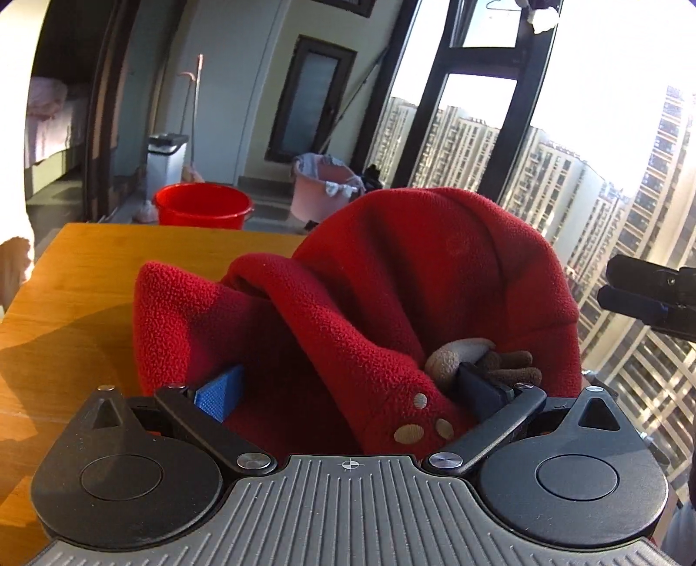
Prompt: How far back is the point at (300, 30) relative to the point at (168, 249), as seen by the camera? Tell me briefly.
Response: Something like 1.424 m.

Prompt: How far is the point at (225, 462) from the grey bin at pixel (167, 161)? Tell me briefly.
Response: Best guess: 1.796 m.

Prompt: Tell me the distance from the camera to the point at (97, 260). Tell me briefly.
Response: 0.250 m from the camera.

